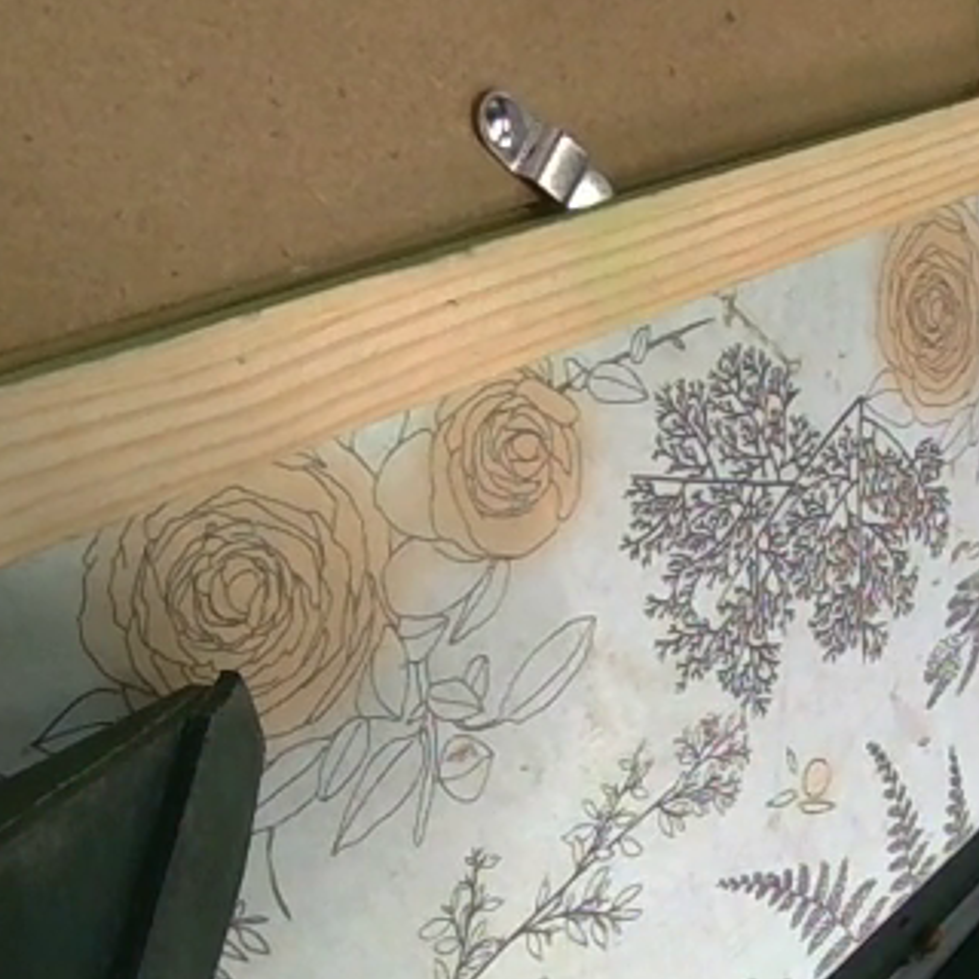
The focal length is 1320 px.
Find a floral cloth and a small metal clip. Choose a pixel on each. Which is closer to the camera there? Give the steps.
Floral cloth: at (634, 613), depth ≈ 19.9 cm
Small metal clip: at (536, 151), depth ≈ 17.6 cm
Depths: 17.6 < 19.9
Closer to the camera: small metal clip
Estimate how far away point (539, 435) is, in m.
0.18
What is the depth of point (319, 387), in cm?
15.7
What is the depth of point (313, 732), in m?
0.16
